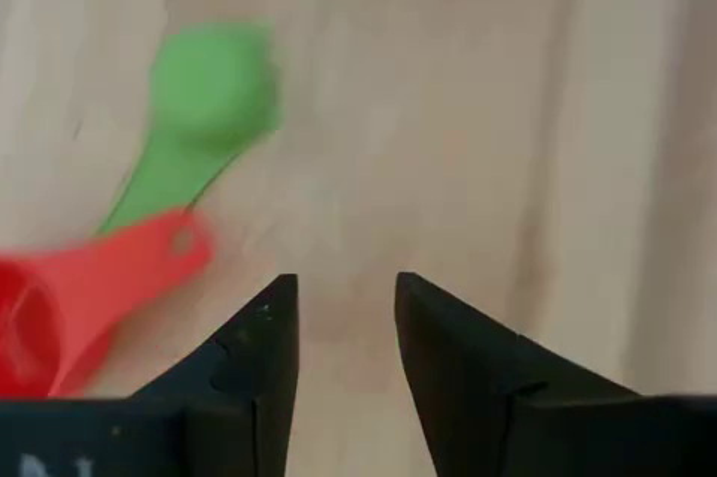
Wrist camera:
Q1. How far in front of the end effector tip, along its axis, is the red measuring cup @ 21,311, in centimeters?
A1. The red measuring cup @ 21,311: 11.5 cm.

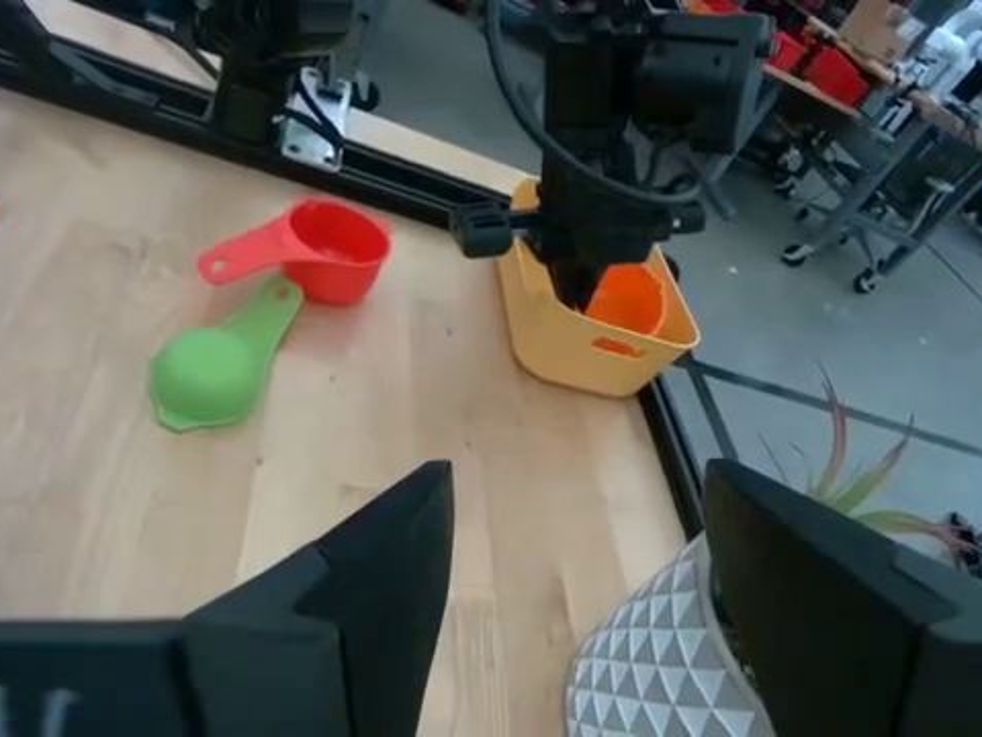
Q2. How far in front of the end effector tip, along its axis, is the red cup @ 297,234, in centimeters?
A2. The red cup @ 297,234: 38.3 cm.

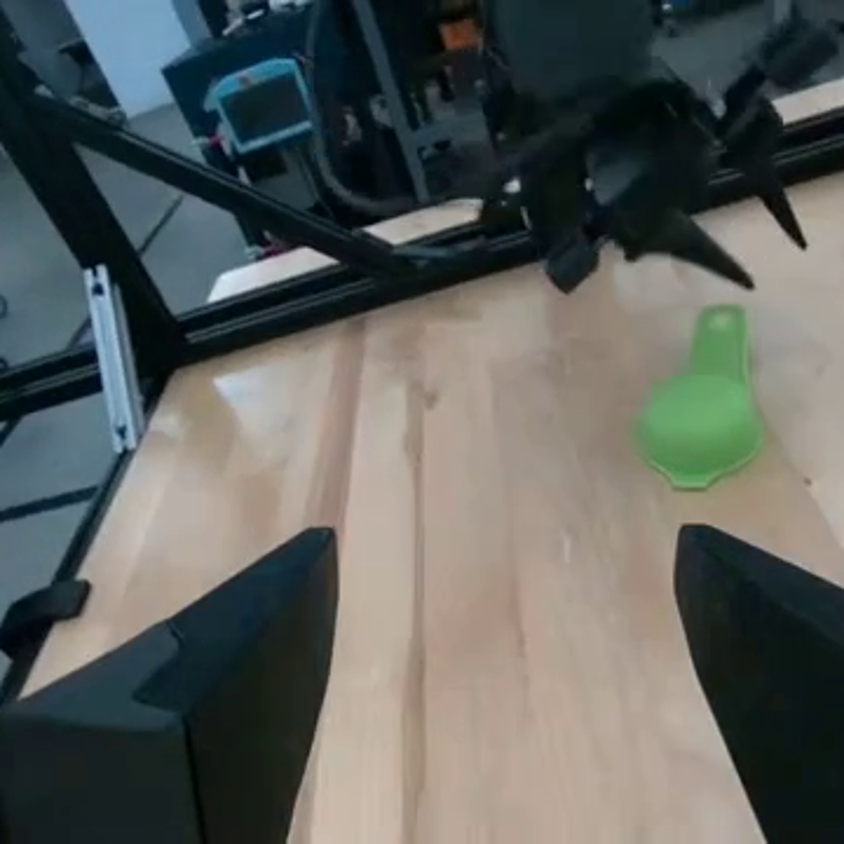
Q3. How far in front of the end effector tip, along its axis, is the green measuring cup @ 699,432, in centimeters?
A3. The green measuring cup @ 699,432: 24.3 cm.

